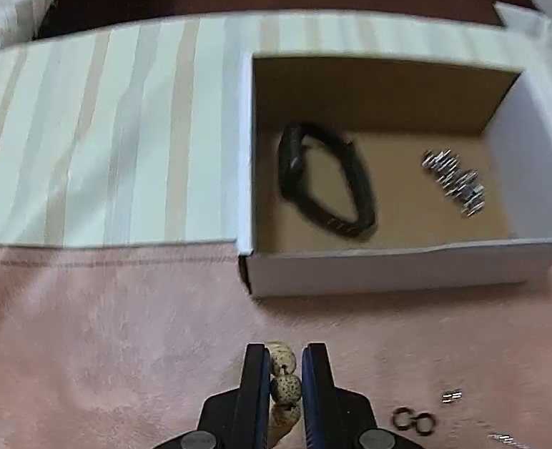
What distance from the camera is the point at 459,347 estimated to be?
0.234 meters

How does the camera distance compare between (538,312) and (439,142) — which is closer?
(538,312)

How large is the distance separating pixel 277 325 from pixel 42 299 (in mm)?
145

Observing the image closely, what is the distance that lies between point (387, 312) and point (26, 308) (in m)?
0.218

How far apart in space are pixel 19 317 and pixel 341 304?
19.6cm

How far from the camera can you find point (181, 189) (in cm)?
27.5

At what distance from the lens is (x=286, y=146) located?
0.833ft

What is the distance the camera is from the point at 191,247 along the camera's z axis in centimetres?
25.8

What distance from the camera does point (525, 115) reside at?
240 millimetres

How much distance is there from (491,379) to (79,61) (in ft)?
1.265

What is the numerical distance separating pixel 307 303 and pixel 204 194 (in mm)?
94

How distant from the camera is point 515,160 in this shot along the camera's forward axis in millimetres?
257

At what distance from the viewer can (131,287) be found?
24.7 centimetres

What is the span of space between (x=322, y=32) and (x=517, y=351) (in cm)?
28.2

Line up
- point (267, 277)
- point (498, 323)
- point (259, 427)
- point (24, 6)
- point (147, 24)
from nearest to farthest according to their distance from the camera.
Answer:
point (259, 427) < point (267, 277) < point (498, 323) < point (147, 24) < point (24, 6)

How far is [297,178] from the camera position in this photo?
0.824 ft

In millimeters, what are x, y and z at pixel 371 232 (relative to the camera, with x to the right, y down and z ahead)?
(58, 4, 263)

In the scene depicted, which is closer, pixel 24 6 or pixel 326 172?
pixel 326 172

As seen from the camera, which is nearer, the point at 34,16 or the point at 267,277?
the point at 267,277

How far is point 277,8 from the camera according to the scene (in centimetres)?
99.8

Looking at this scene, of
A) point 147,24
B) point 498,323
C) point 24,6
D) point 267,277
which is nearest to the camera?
point 267,277

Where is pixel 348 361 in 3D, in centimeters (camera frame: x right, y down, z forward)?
(4.0, 7.5, 23.1)

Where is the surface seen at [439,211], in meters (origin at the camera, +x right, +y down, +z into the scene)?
(0.105, -0.009, 0.270)
